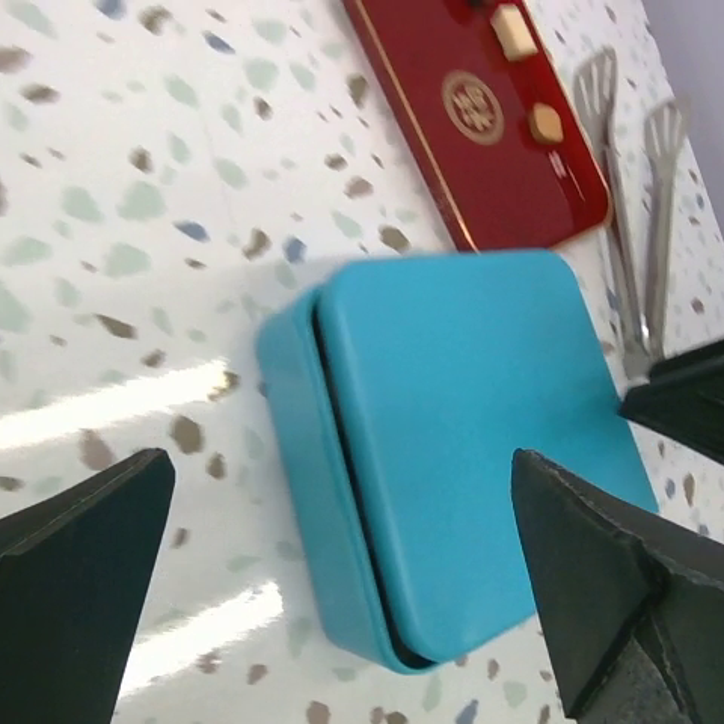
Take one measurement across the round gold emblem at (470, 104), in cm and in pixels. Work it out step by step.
True size ≈ 5.9 cm
Endpoints: (445, 79), (502, 136)
Apparent size = sqrt((502 - 445)^2 + (136 - 79)^2) = 81 px
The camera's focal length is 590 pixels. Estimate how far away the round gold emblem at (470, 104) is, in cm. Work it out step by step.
Depth = focal length * true size / apparent size = 590 * 5.9 / 81 = 43.0 cm
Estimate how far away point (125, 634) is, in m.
0.120
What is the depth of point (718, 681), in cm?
6.3
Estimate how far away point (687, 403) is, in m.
0.255
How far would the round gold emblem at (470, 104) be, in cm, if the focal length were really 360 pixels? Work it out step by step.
Depth = focal length * true size / apparent size = 360 * 5.9 / 81 = 26.2 cm
